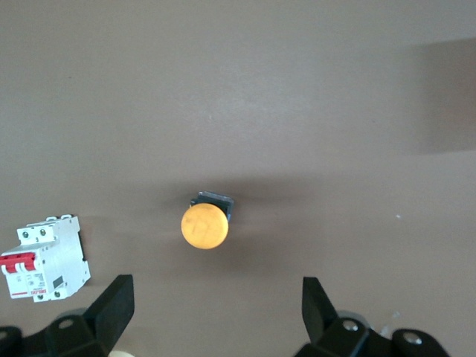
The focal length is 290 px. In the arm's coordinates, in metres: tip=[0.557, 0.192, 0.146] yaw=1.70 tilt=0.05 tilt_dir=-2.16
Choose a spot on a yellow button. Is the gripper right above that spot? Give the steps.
Yellow button: pixel (204, 221)
Spot straight below the gripper: (233, 222)
Gap right in the image ≈ -0.021 m
Gap up in the image ≈ 0.019 m
Image right, in the arm's axes = (cos(yaw), sin(yaw)) = (cos(1.70), sin(1.70)) = (-0.129, 0.992)
Image up, in the arm's axes = (-sin(yaw), cos(yaw)) = (-0.992, -0.129)
Move = gap right × image right + gap up × image up = -0.021 × (-0.129, 0.992) + 0.019 × (-0.992, -0.129) = (-0.016, -0.023) m
Target = tip + move = (0.557, 0.192) + (-0.016, -0.023) = (0.541, 0.169) m
Length of the move = √((-0.016)² + (-0.023)²) = 0.028 m
Lined up (within 0.02 m)? 0.028 ≥ 0.02, so no
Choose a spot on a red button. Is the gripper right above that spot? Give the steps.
Red button: pixel (9, 260)
Spot straight below the gripper: (233, 222)
Gap right in the image ≈ -0.197 m
Gap up in the image ≈ -0.017 m
Image right, in the arm's axes = (cos(yaw), sin(yaw)) = (cos(1.70), sin(1.70)) = (-0.129, 0.992)
Image up, in the arm's axes = (-sin(yaw), cos(yaw)) = (-0.992, -0.129)
Move = gap right × image right + gap up × image up = -0.197 × (-0.129, 0.992) + (-0.017) × (-0.992, -0.129) = (0.042, -0.193) m
Target = tip + move = (0.557, 0.192) + (0.042, -0.193) = (0.599, -0.001) m
Length of the move = √(0.042² + (-0.193)²) = 0.198 m
Lined up (within 0.02 m)? 0.198 ≥ 0.02, so no
